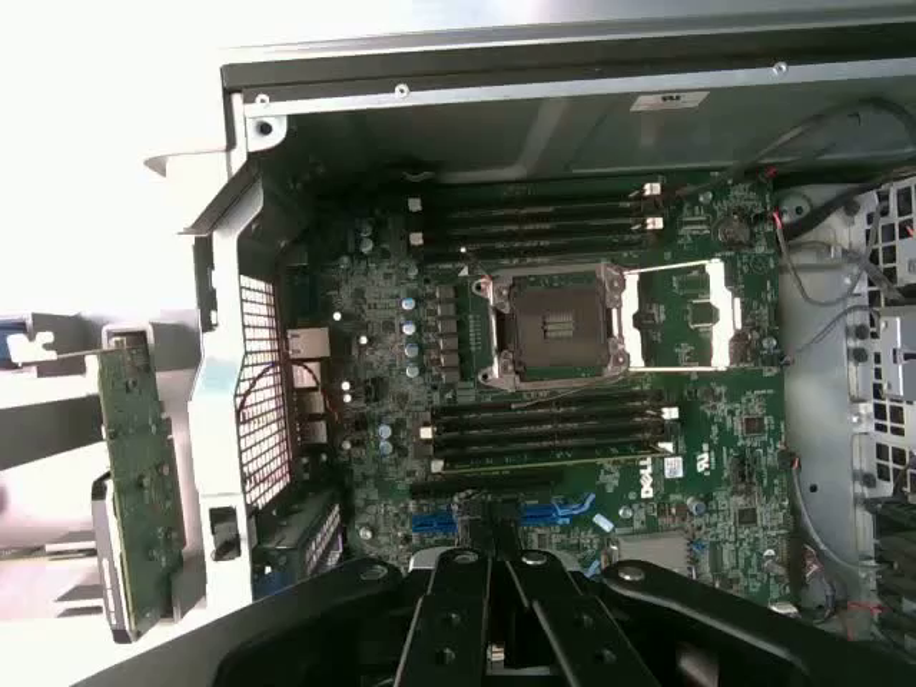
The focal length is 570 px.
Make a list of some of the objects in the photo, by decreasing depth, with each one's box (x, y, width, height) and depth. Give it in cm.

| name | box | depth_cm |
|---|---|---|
| black cable | [783, 157, 133, 85] | 37.1 |
| black cable | [806, 567, 31, 58] | 36.0 |
| black cable | [790, 468, 90, 107] | 35.9 |
| green computer motherboard | [283, 175, 510, 429] | 35.1 |
| black cable | [676, 97, 240, 101] | 34.7 |
| black cable | [790, 240, 116, 62] | 33.7 |
| green circuit board card | [97, 335, 88, 298] | 31.2 |

